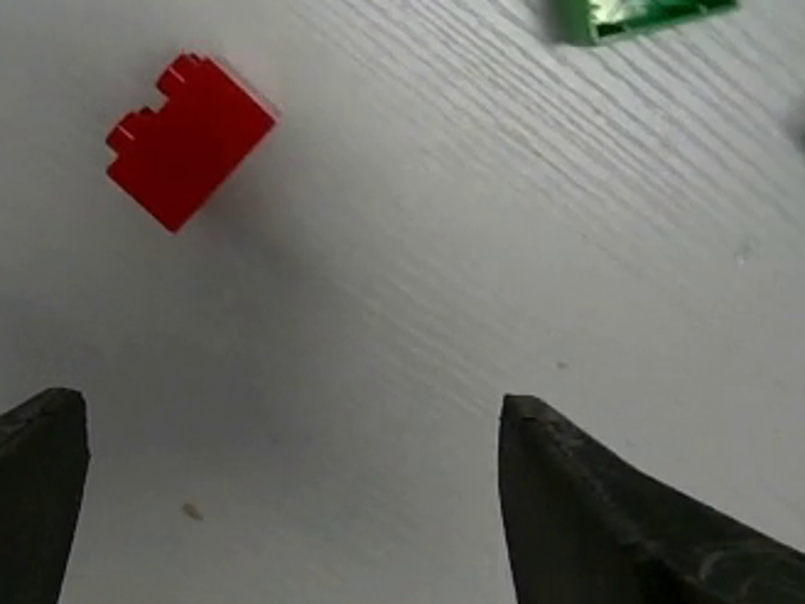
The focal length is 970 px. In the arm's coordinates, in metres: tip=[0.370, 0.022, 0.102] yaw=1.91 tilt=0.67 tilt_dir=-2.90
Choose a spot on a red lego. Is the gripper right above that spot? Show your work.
Red lego: at (185, 146)
Going straight down, the gripper lands at: (277, 297)
Gap right in the image ≈ -0.018 m
Gap up in the image ≈ 0.038 m
Image right, in the arm's axes = (cos(yaw), sin(yaw)) = (cos(1.91), sin(1.91)) = (-0.333, 0.943)
Image up, in the arm's axes = (-sin(yaw), cos(yaw)) = (-0.943, -0.333)
Move = gap right × image right + gap up × image up = -0.018 × (-0.333, 0.943) + 0.038 × (-0.943, -0.333) = (-0.030, -0.030) m
Target = tip + move = (0.370, 0.022) + (-0.030, -0.030) = (0.340, -0.008) m
Distance to move = √((-0.030)² + (-0.030)²) = 0.042 m
Lined up (within 0.02 m)? 0.042 ≥ 0.02, so no
